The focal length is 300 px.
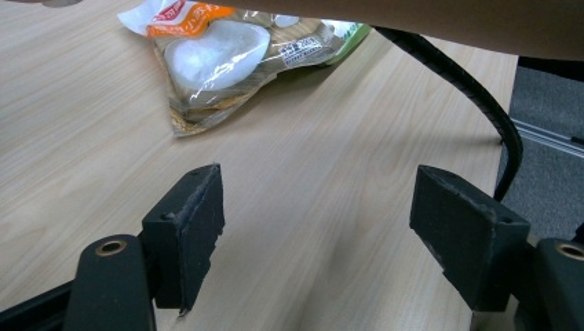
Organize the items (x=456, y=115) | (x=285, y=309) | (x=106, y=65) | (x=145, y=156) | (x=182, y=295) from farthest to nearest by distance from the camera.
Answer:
1. (x=106, y=65)
2. (x=456, y=115)
3. (x=145, y=156)
4. (x=285, y=309)
5. (x=182, y=295)

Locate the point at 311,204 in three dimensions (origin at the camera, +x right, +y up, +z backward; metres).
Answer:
(0.013, -0.026, -0.197)

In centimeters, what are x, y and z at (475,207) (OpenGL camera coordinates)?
(4.5, -1.0, -7.4)

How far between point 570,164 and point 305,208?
127.6cm

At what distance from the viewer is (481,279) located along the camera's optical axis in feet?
0.234

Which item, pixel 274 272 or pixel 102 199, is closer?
pixel 274 272

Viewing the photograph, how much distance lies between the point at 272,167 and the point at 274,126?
0.137 feet

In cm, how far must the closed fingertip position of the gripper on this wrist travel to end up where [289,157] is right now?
10.9

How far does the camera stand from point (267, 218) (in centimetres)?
19.1

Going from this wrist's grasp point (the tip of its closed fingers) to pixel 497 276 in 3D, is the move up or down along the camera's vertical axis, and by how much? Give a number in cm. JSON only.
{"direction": "down", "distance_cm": 1.9}

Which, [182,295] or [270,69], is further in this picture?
[270,69]

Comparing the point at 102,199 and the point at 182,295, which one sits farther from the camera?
the point at 102,199

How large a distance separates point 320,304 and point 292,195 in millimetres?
70

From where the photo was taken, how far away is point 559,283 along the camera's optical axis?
0.055 meters

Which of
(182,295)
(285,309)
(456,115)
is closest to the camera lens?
(182,295)

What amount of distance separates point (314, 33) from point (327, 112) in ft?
0.214

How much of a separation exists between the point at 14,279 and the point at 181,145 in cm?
12.2

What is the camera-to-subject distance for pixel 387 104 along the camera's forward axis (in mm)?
260

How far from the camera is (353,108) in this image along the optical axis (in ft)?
0.840

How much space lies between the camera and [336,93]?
269mm

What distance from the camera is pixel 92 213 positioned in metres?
0.190

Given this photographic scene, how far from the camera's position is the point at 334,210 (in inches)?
7.68

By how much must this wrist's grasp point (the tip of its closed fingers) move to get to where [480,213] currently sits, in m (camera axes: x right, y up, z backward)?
(0.036, -0.004, 0.042)

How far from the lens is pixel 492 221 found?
0.068 meters

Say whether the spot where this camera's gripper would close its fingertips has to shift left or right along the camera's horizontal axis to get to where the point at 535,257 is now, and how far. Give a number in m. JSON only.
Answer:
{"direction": "right", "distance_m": 0.043}

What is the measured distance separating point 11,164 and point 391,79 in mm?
314

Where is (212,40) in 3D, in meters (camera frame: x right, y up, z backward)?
(-0.070, 0.111, -0.264)
